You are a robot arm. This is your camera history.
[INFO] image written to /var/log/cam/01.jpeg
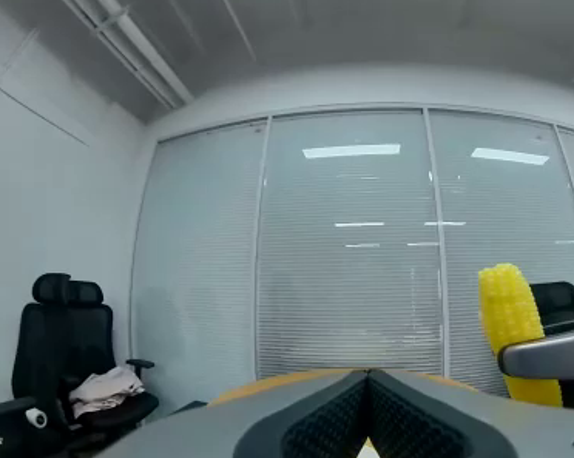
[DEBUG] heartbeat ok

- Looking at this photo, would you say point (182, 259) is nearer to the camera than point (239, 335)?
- no
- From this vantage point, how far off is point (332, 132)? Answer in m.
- 1.46 m
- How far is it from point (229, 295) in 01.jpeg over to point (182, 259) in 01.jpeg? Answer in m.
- 0.43 m
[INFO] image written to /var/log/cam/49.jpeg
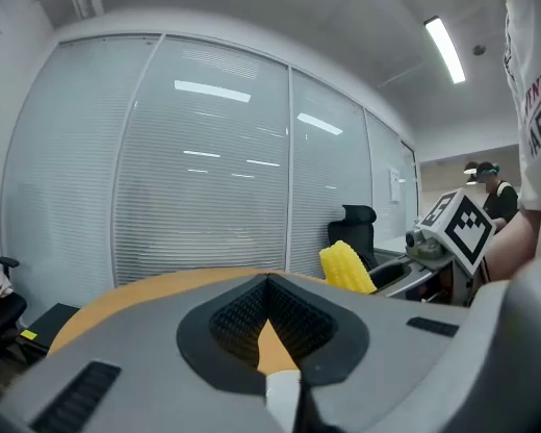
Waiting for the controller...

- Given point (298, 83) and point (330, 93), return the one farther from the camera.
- point (330, 93)
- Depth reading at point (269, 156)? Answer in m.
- 0.97 m
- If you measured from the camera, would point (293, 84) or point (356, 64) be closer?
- point (293, 84)
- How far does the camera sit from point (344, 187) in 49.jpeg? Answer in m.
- 1.29 m
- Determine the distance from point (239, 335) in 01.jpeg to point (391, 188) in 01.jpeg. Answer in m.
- 1.22 m
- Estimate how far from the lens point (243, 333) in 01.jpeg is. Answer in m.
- 1.32 m
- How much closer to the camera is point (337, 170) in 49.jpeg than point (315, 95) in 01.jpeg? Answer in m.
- 0.34 m
